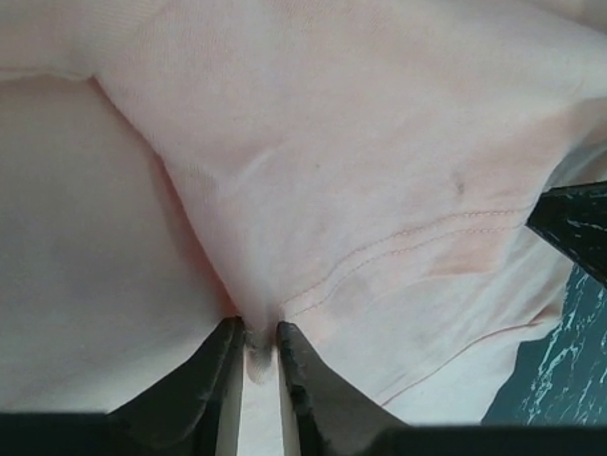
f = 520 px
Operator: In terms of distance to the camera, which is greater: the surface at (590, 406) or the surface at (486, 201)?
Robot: surface at (590, 406)
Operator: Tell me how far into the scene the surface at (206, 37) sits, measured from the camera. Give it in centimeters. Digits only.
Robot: 11
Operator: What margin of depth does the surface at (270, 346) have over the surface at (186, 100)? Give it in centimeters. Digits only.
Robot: 5
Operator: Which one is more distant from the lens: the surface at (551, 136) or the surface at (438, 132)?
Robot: surface at (551, 136)
